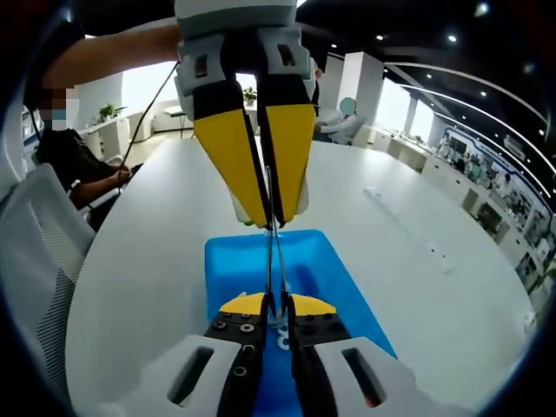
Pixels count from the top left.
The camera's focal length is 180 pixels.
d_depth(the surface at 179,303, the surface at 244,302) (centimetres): 5.8
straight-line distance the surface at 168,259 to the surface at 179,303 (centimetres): 6.4
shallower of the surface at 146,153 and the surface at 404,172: surface at 404,172
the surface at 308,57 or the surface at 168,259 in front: surface at 308,57
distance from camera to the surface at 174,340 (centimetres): 11.8
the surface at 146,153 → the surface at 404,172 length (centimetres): 341.4
